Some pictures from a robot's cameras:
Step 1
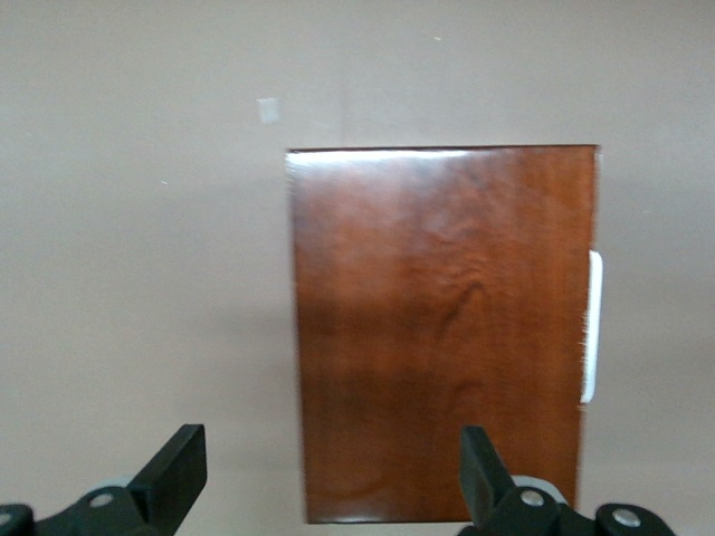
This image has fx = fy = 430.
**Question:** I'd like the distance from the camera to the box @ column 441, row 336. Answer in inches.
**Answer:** 14.8 inches

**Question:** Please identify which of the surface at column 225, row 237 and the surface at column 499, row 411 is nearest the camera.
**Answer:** The surface at column 499, row 411

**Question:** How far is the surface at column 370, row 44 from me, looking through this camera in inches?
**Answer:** 21.1 inches

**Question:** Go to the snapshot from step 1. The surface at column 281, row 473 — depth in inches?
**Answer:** 24.5 inches

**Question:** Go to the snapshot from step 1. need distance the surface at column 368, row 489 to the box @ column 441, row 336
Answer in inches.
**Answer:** 6.3 inches

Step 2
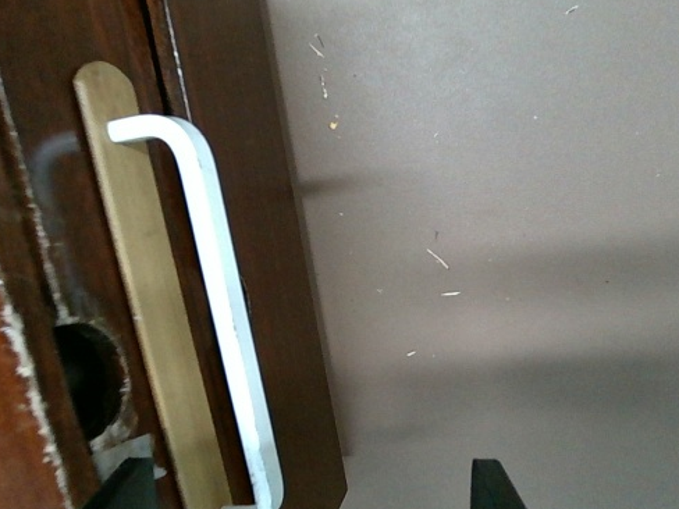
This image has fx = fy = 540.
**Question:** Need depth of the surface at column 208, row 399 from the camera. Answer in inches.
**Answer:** 8.8 inches

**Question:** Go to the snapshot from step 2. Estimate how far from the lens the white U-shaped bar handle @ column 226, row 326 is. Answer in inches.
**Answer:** 7.6 inches

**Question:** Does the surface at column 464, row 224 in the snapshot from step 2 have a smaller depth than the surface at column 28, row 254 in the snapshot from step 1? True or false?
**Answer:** True

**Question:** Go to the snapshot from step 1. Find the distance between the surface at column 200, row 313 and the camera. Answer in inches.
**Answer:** 23.1 inches

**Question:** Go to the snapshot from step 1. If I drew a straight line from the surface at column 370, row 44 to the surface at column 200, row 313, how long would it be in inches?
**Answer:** 16.3 inches

